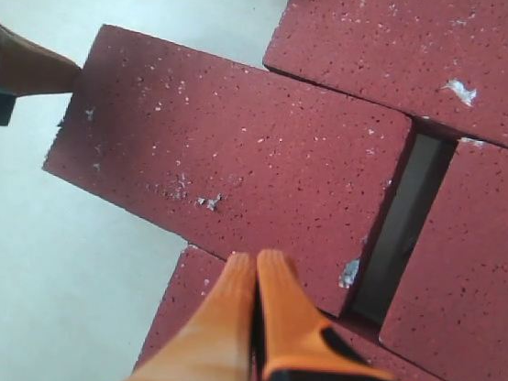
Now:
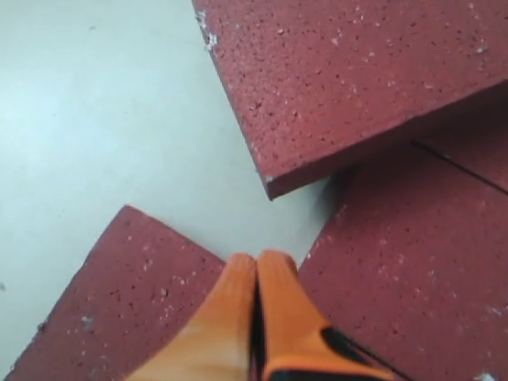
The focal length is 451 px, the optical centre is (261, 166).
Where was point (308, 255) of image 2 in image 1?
[277, 25]
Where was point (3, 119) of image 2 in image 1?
[44, 8]
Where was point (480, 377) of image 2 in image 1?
[448, 85]
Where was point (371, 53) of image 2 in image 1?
out of view
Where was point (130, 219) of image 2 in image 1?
[130, 37]
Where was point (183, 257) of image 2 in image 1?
[174, 55]
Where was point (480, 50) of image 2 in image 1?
out of view
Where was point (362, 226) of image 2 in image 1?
out of view
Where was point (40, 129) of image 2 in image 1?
[71, 7]
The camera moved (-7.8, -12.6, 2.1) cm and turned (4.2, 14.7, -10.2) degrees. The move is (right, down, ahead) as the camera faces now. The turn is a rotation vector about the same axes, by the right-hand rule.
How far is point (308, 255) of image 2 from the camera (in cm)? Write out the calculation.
Same point in image 1: (277, 25)
Lens distortion: small
Corrected for the turn = (277, 25) rotated by (-4.2, -14.7, 10.2) degrees = (183, 53)
Parallax in y = 53 - 255 = -202 px
Pixels from centre = 53 - 166 = -113 px
Depth = (focal length * move down - pixels from centre * move ahead) / parallax = (451 * (-12.6) - (-113) * 2.1) / (-202) = (-5682.6 - (-237.3)) / (-202) = -5445.3 / (-202) = 27.0 cm
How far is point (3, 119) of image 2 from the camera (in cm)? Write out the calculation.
Same point in image 1: (44, 8)
Lens distortion: small
Corrected for the turn = (44, 8) rotated by (-4.2, -14.7, 10.2) degrees = (-77, -30)
Parallax in y = -30 - 119 = -149 px
Pixels from centre = -30 - 166 = -196 px
Depth = (focal length * move down - pixels from centre * move ahead) / parallax = (451 * (-12.6) - (-196) * 2.1) / (-149) = (-5682.6 - (-411.6)) / (-149) = -5271 / (-149) = 35.4 cm
